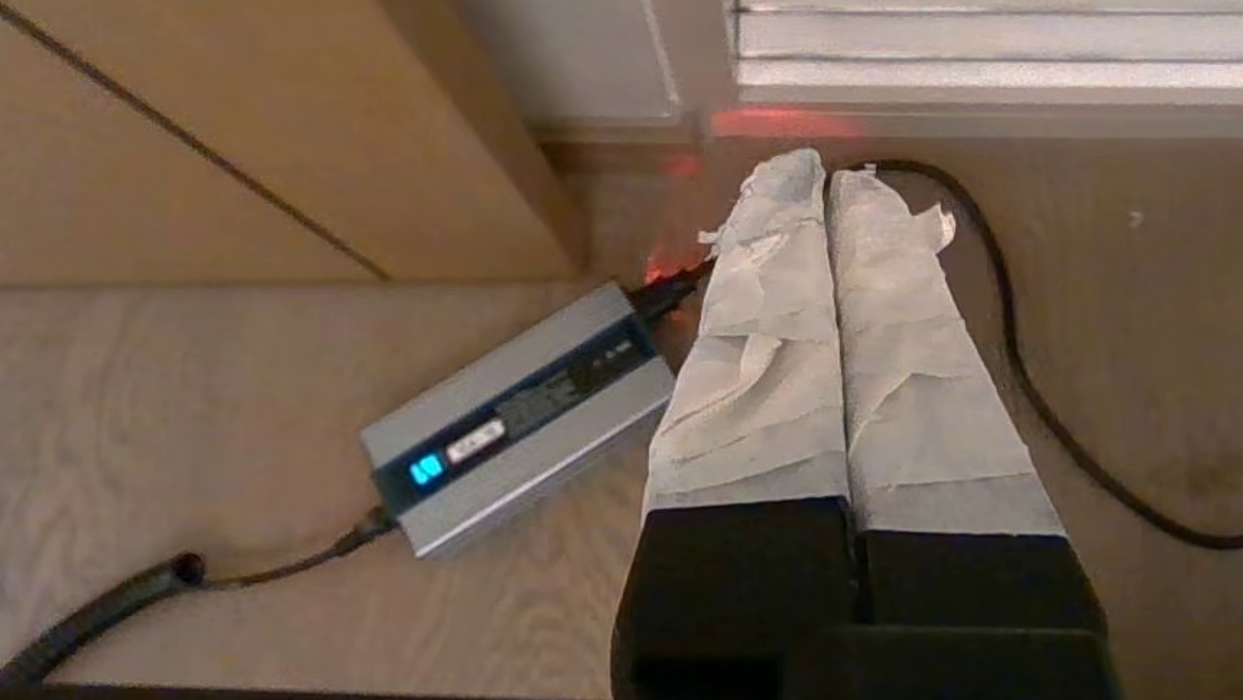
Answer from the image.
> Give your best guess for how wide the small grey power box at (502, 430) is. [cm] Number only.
10.6
